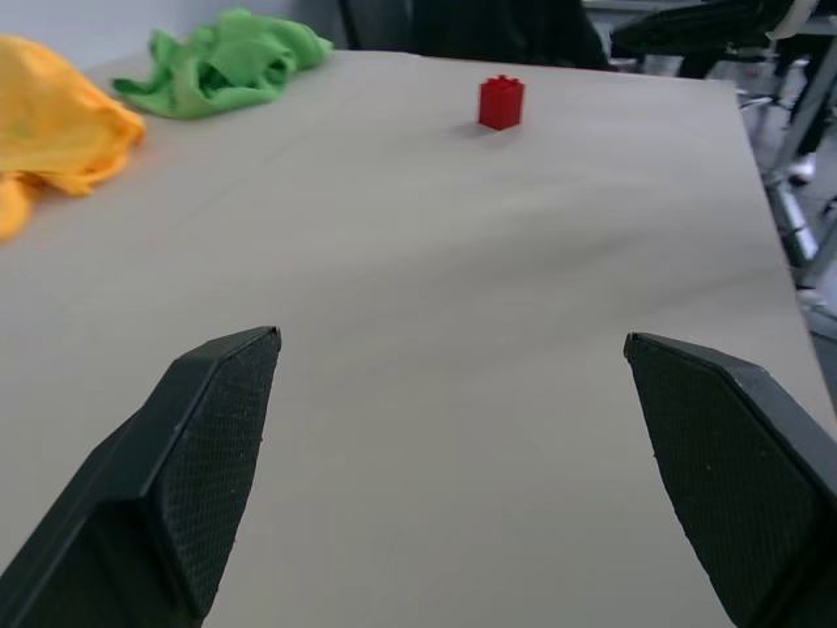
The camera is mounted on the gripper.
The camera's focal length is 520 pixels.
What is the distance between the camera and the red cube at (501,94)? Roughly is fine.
roughly 50cm

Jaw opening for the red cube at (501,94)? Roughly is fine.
roughly 4cm

